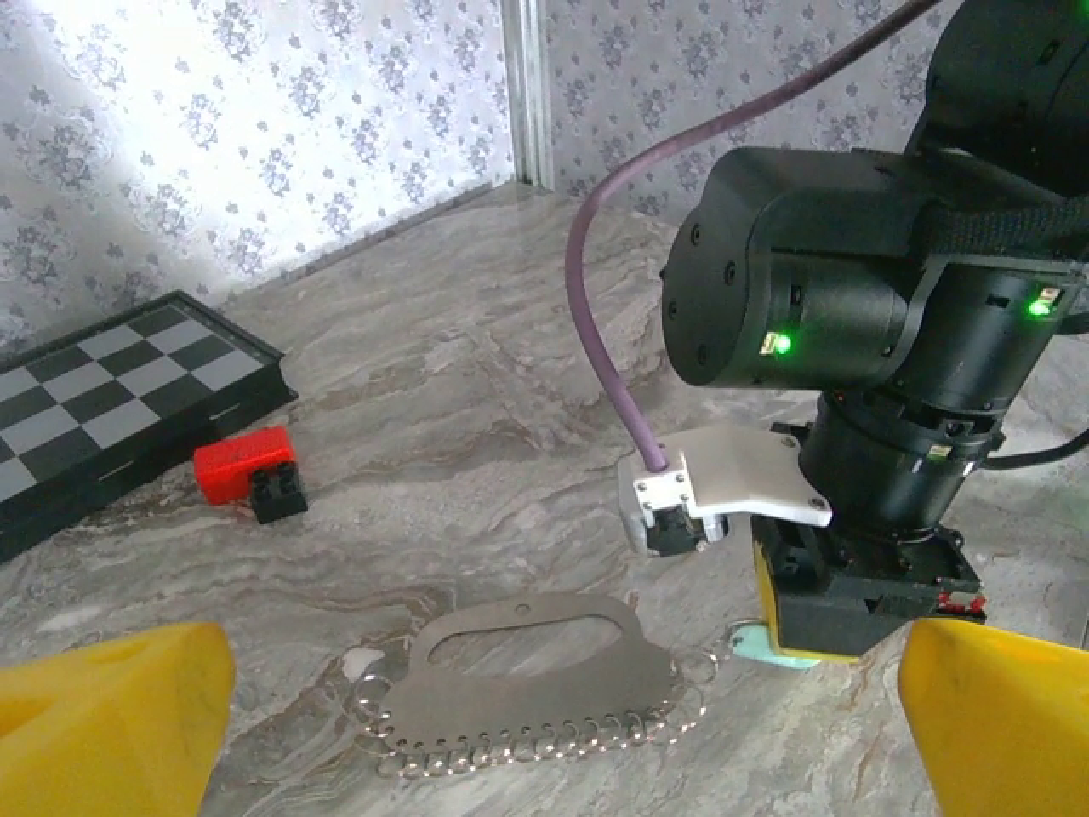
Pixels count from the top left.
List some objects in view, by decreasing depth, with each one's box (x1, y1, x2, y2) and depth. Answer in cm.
- black and white checkerboard: [0, 293, 294, 538], 47.9 cm
- red block: [194, 426, 296, 504], 43.5 cm
- small black block: [250, 461, 308, 524], 43.1 cm
- metal plate with rings: [381, 594, 676, 754], 33.0 cm

